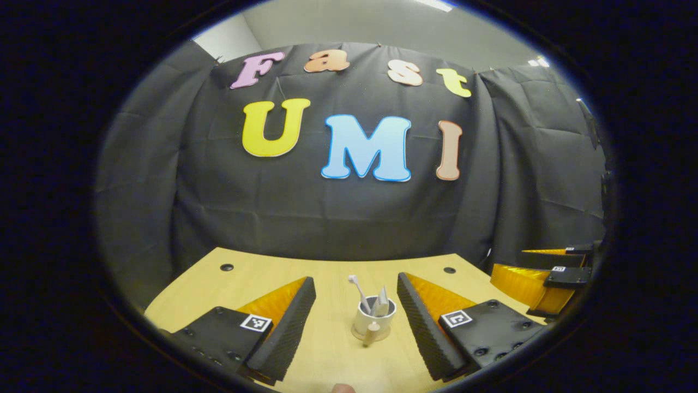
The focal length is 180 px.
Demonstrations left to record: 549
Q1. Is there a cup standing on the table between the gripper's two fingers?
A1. Yes, a cup is standing on the table between the two fingers.

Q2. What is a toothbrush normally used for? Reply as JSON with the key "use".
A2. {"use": "cleaning teeth"}

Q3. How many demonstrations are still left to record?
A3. There are 549 demonstrations left to record.

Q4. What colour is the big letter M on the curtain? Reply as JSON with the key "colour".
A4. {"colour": "blue"}

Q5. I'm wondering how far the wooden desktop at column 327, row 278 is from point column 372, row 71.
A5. roughly 95.8 cm

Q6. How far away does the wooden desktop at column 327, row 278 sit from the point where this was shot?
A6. roughly 52.6 cm

